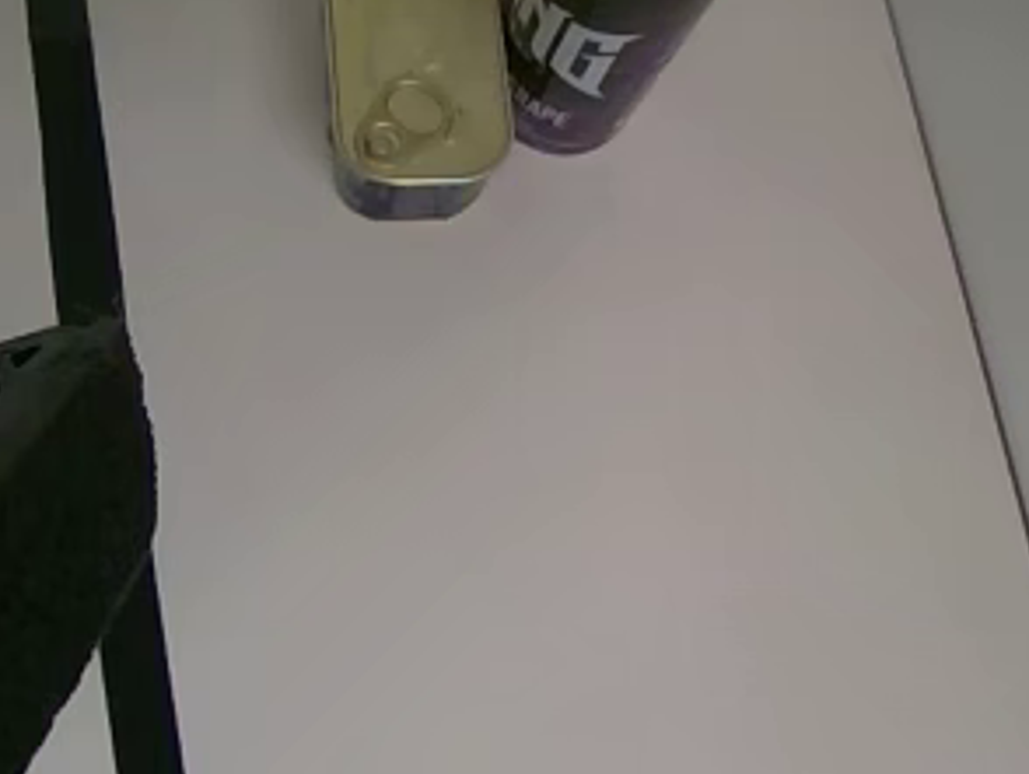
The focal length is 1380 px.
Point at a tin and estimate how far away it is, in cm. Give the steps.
Position in the image: (418, 43)
Edge pixels: (326, 62), (500, 52)
Apparent size = √((500 - 326)² + (62 - 52)²) = 174 px
Real size ≈ 5.5 cm
Depth = focal length · real size / apparent size = 1380 · 5.5 / 174 = 43.6 cm
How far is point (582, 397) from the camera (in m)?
0.477
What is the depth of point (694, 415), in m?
0.488
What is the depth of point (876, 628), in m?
0.487
